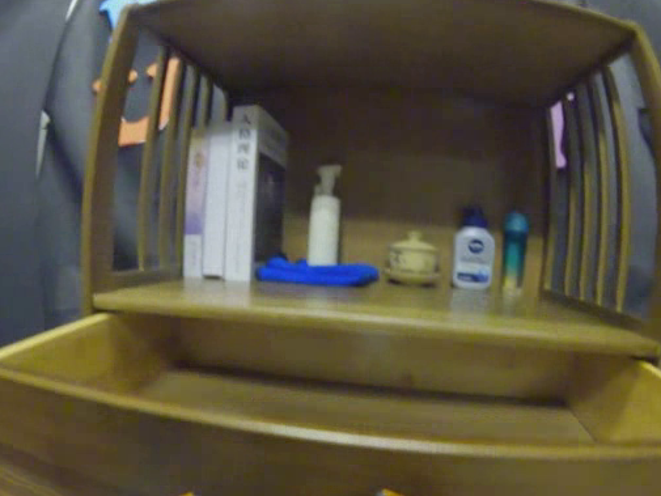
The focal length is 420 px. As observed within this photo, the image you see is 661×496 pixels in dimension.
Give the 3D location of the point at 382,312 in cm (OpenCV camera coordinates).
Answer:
(4.3, 5.9, 34.1)

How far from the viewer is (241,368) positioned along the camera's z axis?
0.477 metres

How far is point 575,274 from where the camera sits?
49.6 centimetres

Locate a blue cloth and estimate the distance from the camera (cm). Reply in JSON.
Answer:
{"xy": [318, 274], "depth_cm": 54.4}

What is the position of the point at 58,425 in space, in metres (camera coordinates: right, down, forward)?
(-0.133, 0.092, 0.155)

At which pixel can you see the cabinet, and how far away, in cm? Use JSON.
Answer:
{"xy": [385, 172], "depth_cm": 67.4}

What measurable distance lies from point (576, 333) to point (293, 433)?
284mm

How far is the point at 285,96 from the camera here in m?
0.695

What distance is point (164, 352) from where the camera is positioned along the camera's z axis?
0.448 metres

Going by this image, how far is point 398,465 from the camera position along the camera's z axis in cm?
12.9

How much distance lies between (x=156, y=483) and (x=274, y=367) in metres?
0.326

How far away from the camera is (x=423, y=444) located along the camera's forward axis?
0.426 feet

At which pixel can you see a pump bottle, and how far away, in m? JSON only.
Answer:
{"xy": [325, 216], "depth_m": 0.641}

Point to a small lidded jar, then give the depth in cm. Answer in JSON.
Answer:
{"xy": [412, 257], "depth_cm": 58.9}

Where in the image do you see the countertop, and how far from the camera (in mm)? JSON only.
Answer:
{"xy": [389, 316], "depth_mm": 327}

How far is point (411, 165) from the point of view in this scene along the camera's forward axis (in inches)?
26.30

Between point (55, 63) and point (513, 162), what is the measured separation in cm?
134.8

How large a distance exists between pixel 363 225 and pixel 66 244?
93.7cm

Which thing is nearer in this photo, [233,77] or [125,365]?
[125,365]

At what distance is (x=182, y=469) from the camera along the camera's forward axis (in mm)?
144

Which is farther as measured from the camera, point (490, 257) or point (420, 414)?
point (490, 257)

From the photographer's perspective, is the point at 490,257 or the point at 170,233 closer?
the point at 170,233
